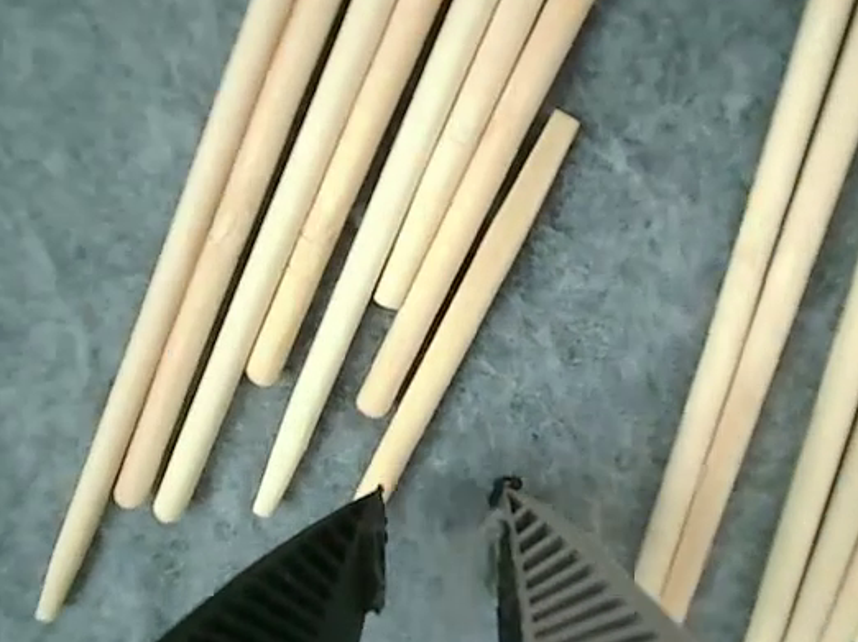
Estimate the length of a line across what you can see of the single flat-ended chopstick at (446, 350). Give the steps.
Actual size ≈ 6.7 cm
Opposite edges: (377, 485), (567, 115)
Size in the image = √((567 - 377)² + (485 - 115)²) = 416 px
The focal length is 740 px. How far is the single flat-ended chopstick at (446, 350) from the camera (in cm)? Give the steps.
Distance from the camera = focal length × actual size / size in the image = 740 × 6.7 / 416 = 11.9 cm
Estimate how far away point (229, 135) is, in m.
0.108
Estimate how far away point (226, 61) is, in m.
0.108
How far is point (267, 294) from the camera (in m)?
0.118
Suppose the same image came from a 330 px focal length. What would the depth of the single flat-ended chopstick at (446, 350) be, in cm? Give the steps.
Distance from the camera = focal length × actual size / size in the image = 330 × 6.7 / 416 = 5.3 cm
